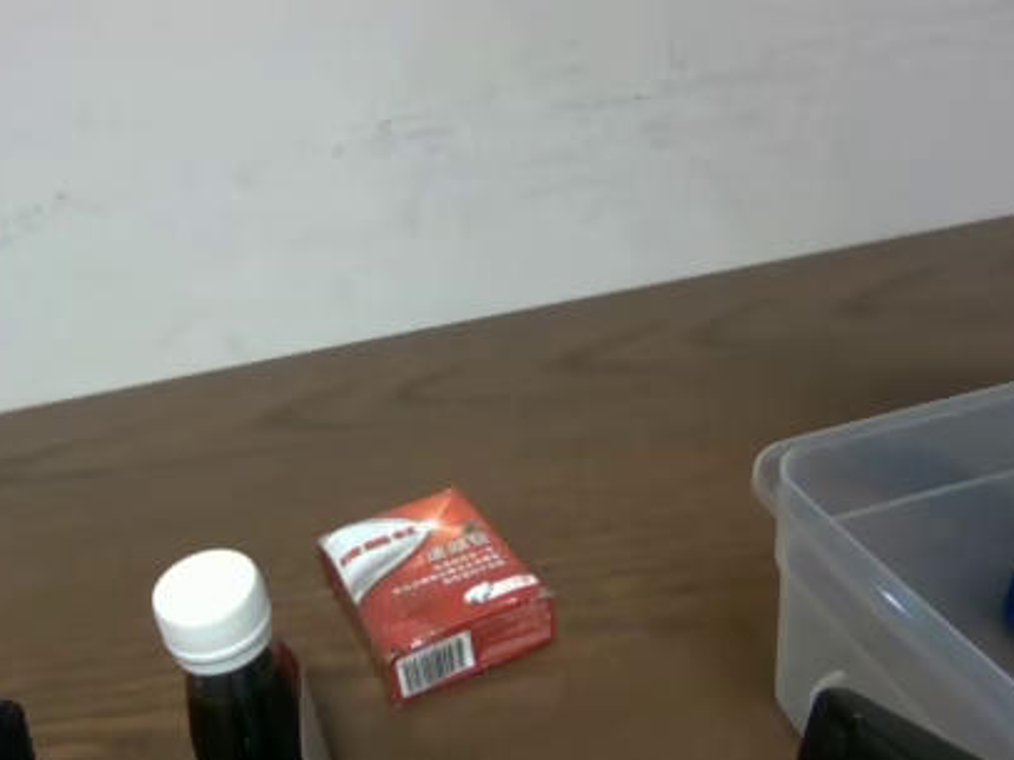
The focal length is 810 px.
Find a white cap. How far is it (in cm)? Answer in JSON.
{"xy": [210, 599], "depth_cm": 22.0}
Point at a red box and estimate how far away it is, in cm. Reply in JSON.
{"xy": [444, 596], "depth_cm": 31.7}
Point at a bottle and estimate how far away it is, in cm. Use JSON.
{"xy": [260, 748], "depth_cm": 23.1}
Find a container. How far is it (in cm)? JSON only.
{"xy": [942, 489], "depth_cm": 26.9}
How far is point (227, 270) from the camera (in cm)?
58.0
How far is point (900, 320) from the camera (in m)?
0.521
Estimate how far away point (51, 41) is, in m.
0.496
